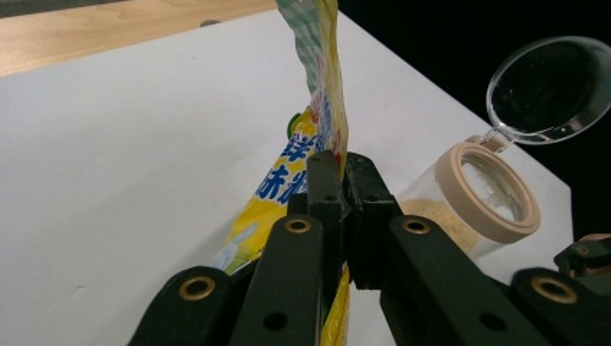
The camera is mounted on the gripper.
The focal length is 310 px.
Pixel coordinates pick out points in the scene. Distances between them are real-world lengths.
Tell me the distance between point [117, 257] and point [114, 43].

approx 23.8 cm

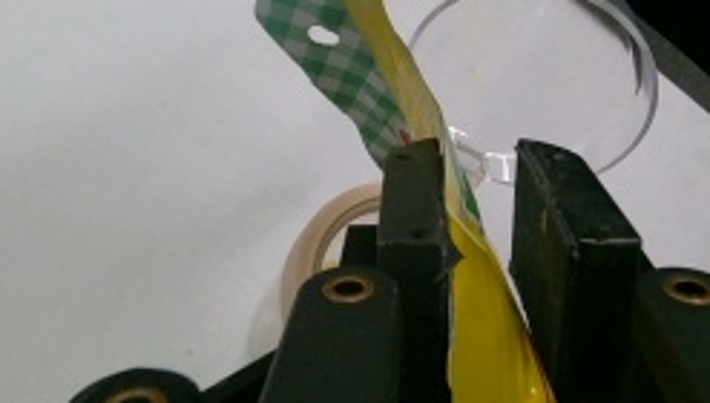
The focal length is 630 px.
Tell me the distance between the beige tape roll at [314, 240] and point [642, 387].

approx 14.8 cm

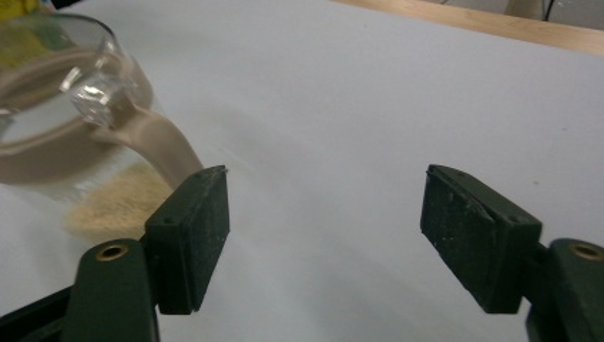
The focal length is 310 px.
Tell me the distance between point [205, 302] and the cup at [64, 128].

approx 10.3 cm

